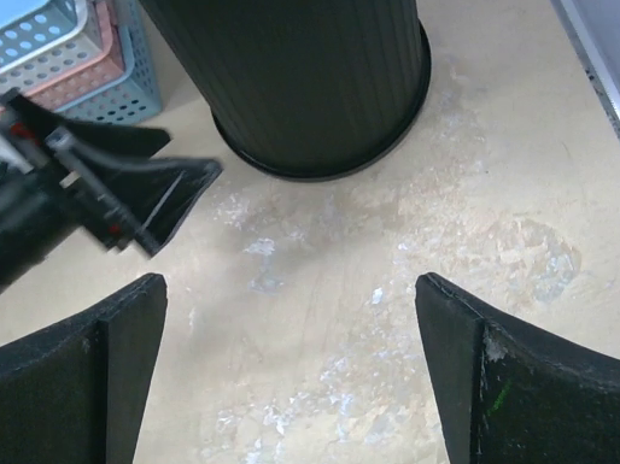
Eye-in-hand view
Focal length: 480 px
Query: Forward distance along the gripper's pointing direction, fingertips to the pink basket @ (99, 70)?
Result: About 32 centimeters
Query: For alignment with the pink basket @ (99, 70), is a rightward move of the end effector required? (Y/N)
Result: N
